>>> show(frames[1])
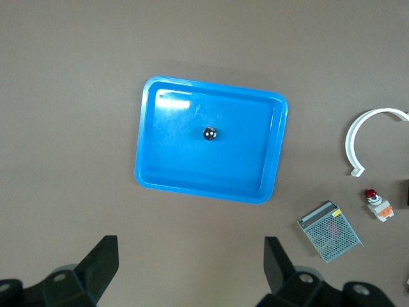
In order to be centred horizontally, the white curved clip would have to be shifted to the left.
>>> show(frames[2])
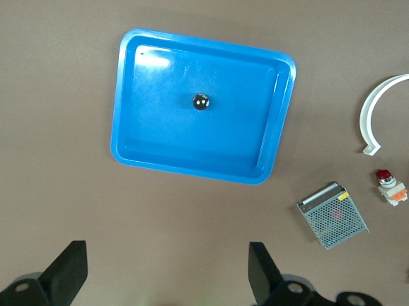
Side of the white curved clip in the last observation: right.
